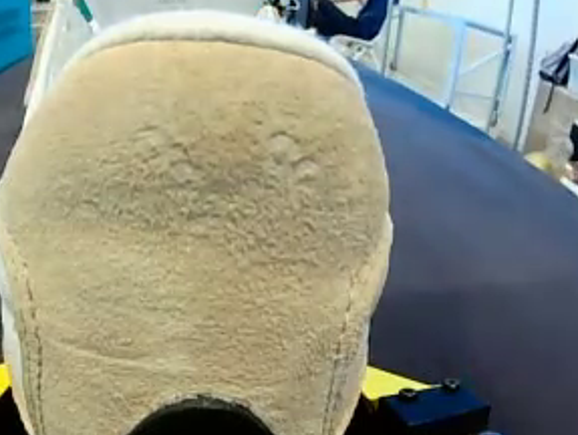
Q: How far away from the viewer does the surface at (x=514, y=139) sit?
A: 3.14 meters
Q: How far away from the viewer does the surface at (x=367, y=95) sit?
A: 0.56 meters
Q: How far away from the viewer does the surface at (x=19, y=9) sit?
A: 0.52 meters
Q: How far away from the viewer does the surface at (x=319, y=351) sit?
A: 0.07 meters
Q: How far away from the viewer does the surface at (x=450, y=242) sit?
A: 0.25 meters
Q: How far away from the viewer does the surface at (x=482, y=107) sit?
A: 3.28 meters
